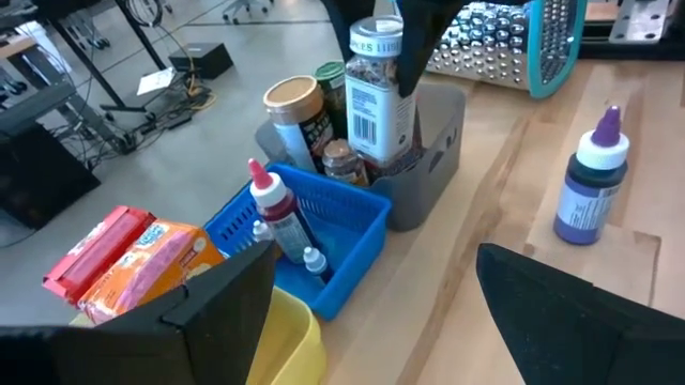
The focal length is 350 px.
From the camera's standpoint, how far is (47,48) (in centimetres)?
242.5

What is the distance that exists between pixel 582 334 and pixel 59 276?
0.921 ft

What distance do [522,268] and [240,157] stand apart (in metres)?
2.083

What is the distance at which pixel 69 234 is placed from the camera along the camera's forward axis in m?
1.949

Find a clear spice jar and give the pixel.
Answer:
(377, 91)

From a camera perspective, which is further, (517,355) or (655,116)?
(655,116)

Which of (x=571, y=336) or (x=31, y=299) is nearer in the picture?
(x=571, y=336)

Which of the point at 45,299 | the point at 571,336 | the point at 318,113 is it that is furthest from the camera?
the point at 45,299

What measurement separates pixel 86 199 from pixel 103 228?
2.407m

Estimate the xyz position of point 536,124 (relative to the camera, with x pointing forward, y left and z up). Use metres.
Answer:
(0.394, -0.219, 0.081)

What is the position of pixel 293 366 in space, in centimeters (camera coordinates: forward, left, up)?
(21.4, 3.2, -10.6)

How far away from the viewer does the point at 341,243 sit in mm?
344

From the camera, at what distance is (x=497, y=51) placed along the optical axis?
0.404m

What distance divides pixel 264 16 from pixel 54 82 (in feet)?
7.467

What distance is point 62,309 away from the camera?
5.124 ft

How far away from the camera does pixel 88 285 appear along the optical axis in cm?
22.0

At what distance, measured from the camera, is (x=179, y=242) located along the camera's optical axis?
22.1 cm

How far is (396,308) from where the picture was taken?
285mm
